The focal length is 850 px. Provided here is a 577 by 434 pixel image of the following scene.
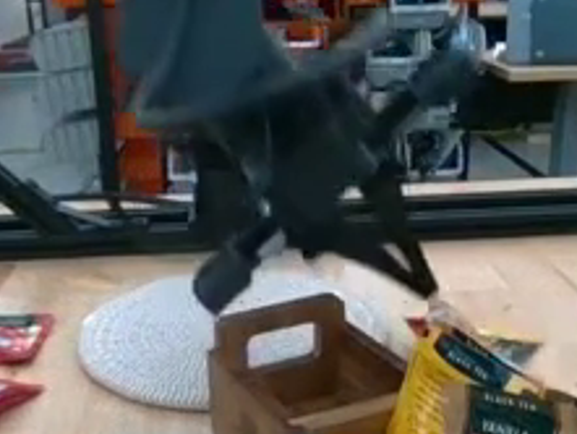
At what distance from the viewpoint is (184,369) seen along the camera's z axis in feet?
1.618

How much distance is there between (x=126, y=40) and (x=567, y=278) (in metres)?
0.413

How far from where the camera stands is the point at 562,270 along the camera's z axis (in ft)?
2.141

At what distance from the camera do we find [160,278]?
0.657 meters

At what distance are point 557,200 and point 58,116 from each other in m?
2.469

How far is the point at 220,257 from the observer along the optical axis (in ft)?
1.457

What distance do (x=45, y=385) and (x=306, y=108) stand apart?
0.235 meters

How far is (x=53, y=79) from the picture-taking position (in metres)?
2.947

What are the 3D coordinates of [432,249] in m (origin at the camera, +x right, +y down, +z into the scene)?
(0.117, 0.028, 0.708)

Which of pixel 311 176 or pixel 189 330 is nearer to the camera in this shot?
pixel 311 176

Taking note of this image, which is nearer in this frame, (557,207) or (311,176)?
(311,176)

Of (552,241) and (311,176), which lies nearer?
(311,176)

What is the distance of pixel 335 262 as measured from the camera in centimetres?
68.3

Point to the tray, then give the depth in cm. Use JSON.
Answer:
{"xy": [304, 375], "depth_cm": 44.5}

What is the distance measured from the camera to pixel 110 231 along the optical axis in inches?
28.04

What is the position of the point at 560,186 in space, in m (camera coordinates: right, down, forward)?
(0.253, -0.026, 0.817)

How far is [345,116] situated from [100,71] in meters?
2.521

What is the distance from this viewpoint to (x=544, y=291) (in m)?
0.611
